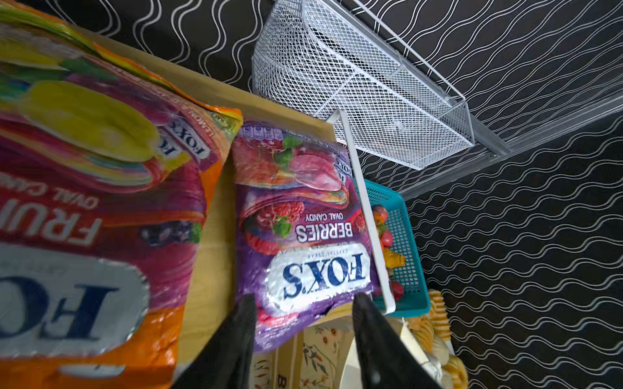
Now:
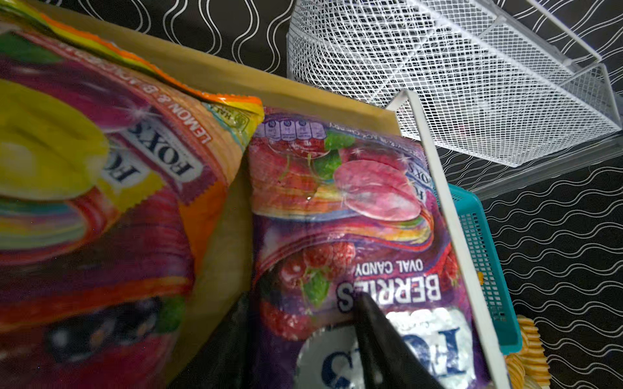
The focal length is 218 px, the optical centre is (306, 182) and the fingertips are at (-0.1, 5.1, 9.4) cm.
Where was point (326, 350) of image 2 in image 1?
[286, 262]
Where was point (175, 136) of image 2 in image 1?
[194, 131]
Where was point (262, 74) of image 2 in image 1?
[237, 90]
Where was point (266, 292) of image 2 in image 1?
[248, 227]
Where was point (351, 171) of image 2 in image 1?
[299, 161]
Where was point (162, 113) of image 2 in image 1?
[186, 116]
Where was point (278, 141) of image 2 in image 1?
[252, 140]
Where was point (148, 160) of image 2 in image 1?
[180, 143]
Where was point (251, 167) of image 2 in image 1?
[235, 156]
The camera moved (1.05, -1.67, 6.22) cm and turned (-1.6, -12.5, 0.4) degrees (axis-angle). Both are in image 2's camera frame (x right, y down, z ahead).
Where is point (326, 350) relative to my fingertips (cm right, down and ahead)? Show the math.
In image 1: (286, 262)
Lens distortion: small
Corrected for the turn = (286, 262) rotated by (1.6, 12.5, -0.4) degrees = (334, 255)
Shift in y = 255 − 350 = -95 px
Pixels from centre = 255 − 182 = 73 px
Depth = (focal length × move down − pixels from centre × move ahead) / shift = (218 × (-1.67) − 73 × 6.22) / (-95) = (-364.06 − 454.06) / (-95) = -818.12 / (-95) = 8.6 cm
Right of the camera ≈ 0.8 cm
Down from the camera ≈ 6.2 cm
Offset = (right, down, depth) − fingertips = (0.8, 6.2, 8.6) − (-0.1, 5.1, 9.4) = (0.9, 1.1, -0.8) cm
Would closing now pinch that exact spot? yes
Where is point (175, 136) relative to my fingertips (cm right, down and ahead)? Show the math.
In image 1: (194, 131)
Lens distortion: small
Corrected for the turn = (194, 131) rotated by (1.6, 12.5, -0.4) degrees = (248, 129)
Shift in x = 248 − 175 = 73 px
Pixels from centre = 248 − 306 = -58 px
Depth = (focal length × move right − pixels from centre × move ahead) / shift = (218 × 1.05 − (-58) × 6.22) / 73 = (228.9 − (-360.76)) / 73 = 589.66 / 73 = 8.1 cm
Right of the camera = (x − centre x) × depth / focal length = (175 − 306) × 8.1 / 218 = -4.9 cm
Down from the camera = (y − centre y) × depth / focal length = (136 − 182) × 8.1 / 218 = -1.7 cm
Offset = (right, down, depth) − fingertips = (-4.9, -1.7, 8.1) − (-0.1, 5.1, 9.4) = (-4.8, -6.8, -1.3) cm
Would closing now pinch that exact spot? no
